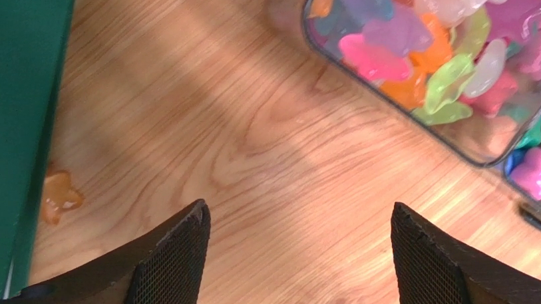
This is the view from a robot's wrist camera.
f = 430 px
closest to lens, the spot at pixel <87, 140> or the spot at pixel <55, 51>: the spot at pixel <55, 51>
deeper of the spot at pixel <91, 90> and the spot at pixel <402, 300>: the spot at pixel <91, 90>
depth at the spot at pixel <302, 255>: 200 millimeters
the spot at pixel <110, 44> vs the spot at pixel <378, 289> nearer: the spot at pixel <110, 44>
